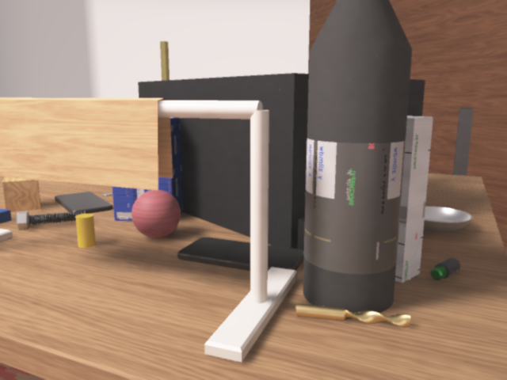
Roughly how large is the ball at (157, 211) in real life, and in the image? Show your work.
Actual span ≈ 6.4 cm
Opposite edges: (139, 230), (173, 196)
Span in the image = √((173 - 139)² + (230 - 196)²) = 48 px
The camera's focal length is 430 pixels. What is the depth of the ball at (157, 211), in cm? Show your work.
Distance from the camera = focal length · actual span / span in the image = 430 · 6.4 / 48 = 57.3 cm
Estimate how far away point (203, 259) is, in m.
0.509
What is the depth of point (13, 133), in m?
0.442
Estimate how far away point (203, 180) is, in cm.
67.8
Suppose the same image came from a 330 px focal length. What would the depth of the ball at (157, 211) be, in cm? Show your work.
Distance from the camera = focal length · actual span / span in the image = 330 · 6.4 / 48 = 44.0 cm
